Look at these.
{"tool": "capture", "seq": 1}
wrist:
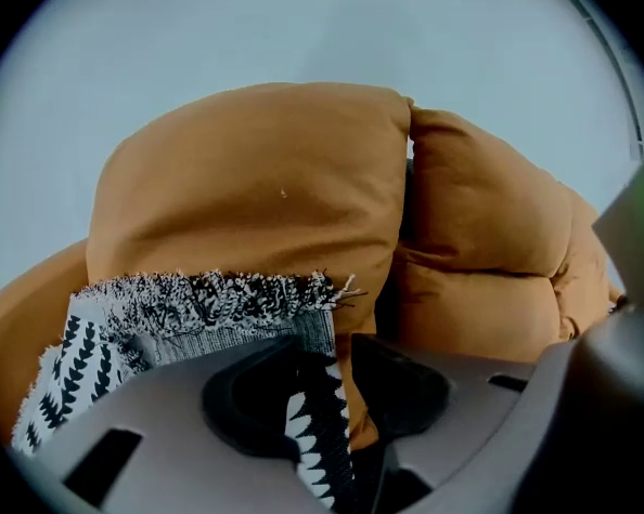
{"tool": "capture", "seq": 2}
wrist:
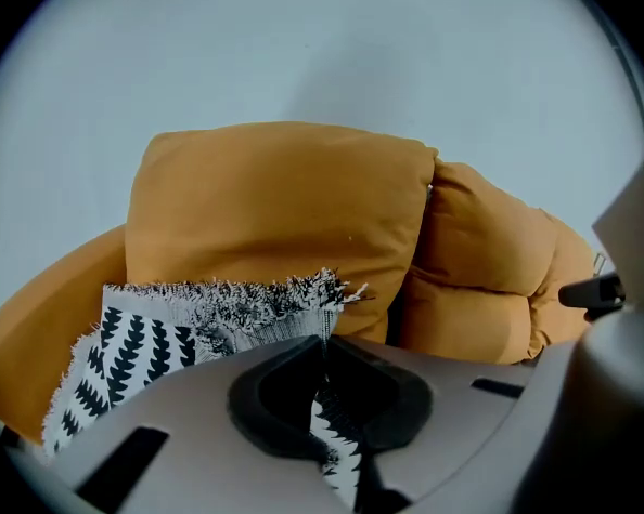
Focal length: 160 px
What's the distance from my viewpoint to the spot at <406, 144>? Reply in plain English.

15.4 centimeters, roughly.

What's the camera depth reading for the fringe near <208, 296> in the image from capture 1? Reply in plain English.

7.7 centimeters from the camera.

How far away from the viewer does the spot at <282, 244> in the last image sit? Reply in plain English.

It's 14.6 centimeters away.

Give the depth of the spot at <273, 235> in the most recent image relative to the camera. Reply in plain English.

Maybe 14.5 centimeters.

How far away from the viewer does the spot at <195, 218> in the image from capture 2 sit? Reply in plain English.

I'd say 14.5 centimeters.

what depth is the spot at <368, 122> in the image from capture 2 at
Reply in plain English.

25.7 centimeters from the camera.

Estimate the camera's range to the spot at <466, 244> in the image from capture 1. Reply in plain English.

Approximately 12.3 centimeters.

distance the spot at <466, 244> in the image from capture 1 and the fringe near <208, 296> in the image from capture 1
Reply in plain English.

approx 20.3 centimeters

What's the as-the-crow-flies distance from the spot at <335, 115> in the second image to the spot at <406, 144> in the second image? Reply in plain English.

That's roughly 18.9 centimeters.

